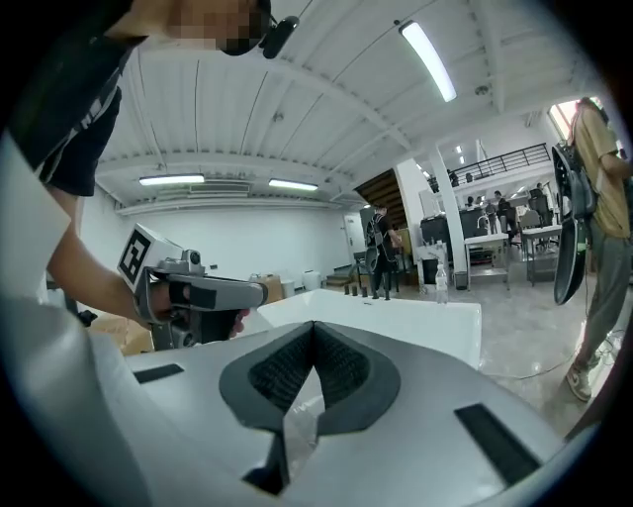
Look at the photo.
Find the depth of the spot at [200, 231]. Depth: 3.067 metres.
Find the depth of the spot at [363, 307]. Depth: 0.992 metres.
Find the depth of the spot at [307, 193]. Depth: 4.485 metres.
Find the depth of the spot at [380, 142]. Depth: 2.414 metres.
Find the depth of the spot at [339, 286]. Depth: 4.075 metres.
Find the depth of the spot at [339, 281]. Depth: 4.151 metres.
